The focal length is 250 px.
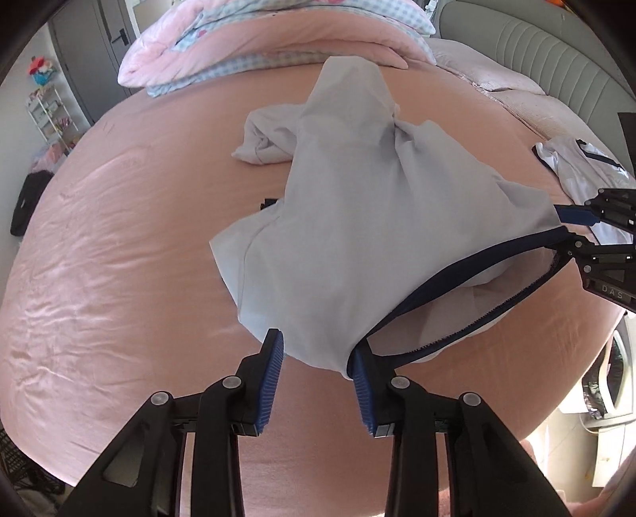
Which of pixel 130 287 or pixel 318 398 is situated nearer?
pixel 318 398

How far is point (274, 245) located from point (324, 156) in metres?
0.082

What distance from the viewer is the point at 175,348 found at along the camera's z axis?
18.3 centimetres

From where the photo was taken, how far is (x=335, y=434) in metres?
0.147

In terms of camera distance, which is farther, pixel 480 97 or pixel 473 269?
pixel 480 97

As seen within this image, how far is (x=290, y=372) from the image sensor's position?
17.3 cm

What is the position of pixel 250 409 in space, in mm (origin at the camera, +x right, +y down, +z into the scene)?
(-21, 45, 70)

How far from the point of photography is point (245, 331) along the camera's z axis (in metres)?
0.189

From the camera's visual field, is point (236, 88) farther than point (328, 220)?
Yes

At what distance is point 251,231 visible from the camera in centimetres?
19.2

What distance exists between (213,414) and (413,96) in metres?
0.587

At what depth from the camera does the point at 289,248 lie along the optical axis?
16.1 cm

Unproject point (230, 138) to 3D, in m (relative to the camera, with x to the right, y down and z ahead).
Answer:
(-0.133, -0.213, 0.333)

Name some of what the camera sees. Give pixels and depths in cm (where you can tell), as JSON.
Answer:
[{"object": "grey-green headboard", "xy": [537, 52]}, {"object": "white garment", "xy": [358, 207], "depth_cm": 15.9}, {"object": "pink bed", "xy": [119, 247], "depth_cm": 24.5}, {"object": "folded pink-and-check quilt", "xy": [278, 40]}]

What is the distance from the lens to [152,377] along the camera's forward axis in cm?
17.0

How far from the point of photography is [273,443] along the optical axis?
145 millimetres

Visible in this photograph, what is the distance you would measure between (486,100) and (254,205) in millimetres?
712

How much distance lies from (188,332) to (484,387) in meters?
0.257
